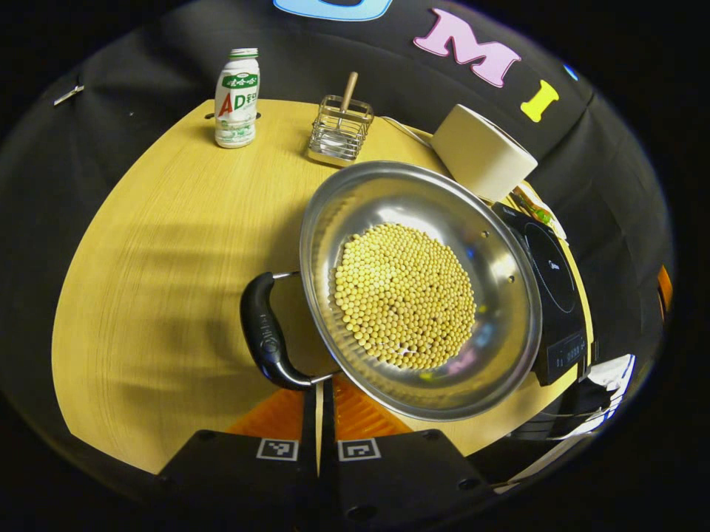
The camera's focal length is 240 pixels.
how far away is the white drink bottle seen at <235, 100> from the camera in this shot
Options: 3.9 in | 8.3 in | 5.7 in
8.3 in
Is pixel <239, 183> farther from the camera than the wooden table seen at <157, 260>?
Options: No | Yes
Yes
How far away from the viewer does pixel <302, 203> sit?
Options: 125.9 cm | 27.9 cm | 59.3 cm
27.9 cm
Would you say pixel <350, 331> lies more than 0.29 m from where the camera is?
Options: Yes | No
No
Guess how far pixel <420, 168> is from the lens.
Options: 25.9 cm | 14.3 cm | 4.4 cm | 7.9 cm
25.9 cm
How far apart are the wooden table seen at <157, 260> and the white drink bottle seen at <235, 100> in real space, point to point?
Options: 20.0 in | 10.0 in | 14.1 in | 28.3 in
10.0 in
